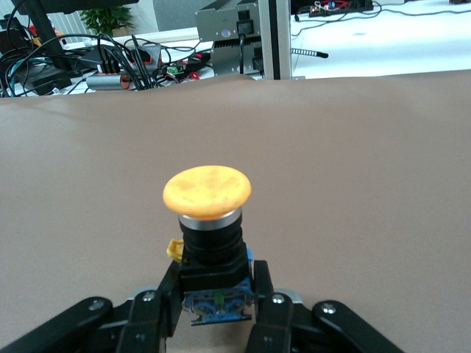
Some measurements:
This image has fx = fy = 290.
Input: Locate a button with one point. Don't guess: give "N/A" if it isn't shown.
Output: 207,193
